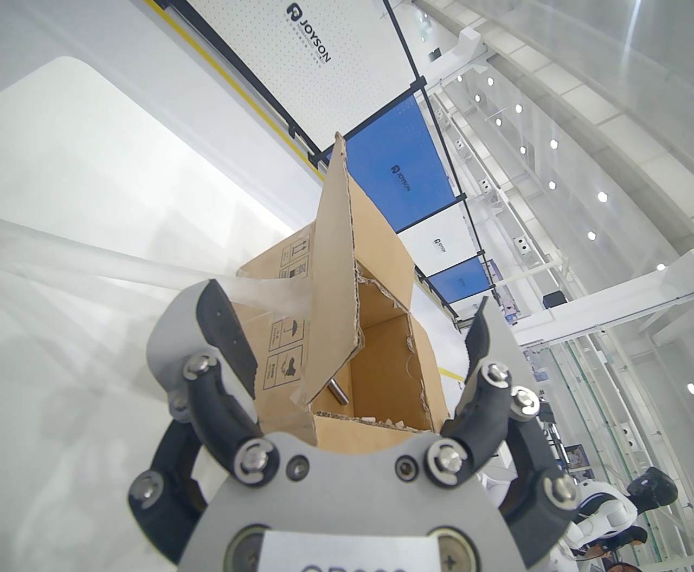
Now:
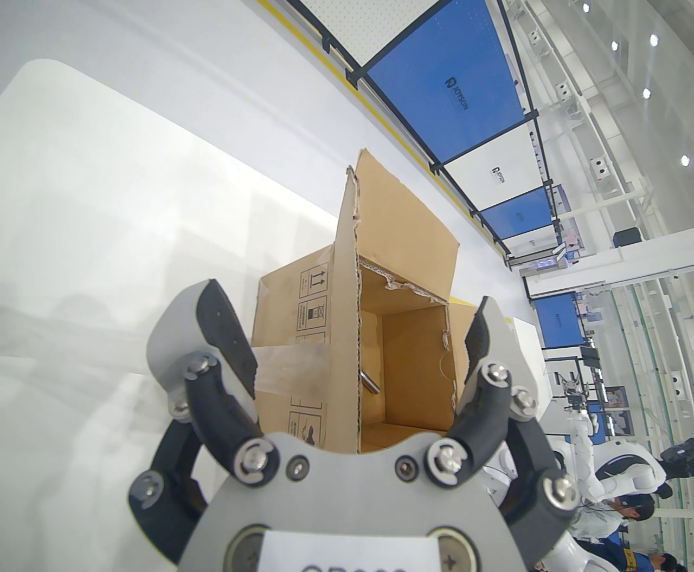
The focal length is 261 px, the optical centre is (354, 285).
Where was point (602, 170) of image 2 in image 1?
[524, 246]
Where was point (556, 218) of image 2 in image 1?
[492, 284]
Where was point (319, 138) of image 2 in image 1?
[284, 203]
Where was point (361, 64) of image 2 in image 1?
[321, 149]
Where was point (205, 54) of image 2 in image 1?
[187, 122]
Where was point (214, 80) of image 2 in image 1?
[193, 142]
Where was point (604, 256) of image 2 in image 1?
[538, 317]
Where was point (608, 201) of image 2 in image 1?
[533, 270]
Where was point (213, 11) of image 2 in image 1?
[198, 90]
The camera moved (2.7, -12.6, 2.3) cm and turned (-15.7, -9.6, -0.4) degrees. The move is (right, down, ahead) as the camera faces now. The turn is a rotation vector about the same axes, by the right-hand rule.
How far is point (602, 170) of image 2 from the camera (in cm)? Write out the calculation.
In image 1: (524, 246)
Lens distortion: too large to triangulate
Depth: about 505.1 cm
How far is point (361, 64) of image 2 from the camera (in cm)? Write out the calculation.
In image 1: (321, 149)
Lens distortion: too large to triangulate
Depth: about 195.3 cm
